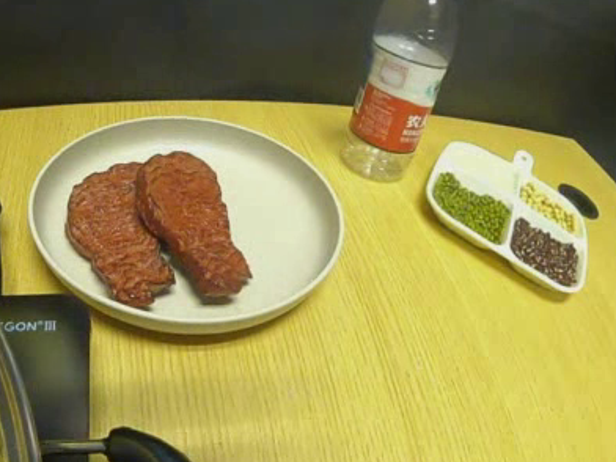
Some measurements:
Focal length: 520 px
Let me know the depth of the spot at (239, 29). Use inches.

18.0 in.

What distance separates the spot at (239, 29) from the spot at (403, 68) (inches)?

6.9 in.

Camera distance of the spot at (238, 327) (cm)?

27.7 cm.

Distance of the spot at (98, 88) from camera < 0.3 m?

No.

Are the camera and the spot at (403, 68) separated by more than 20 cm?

Yes.

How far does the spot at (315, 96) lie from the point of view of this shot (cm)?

54.2 cm.

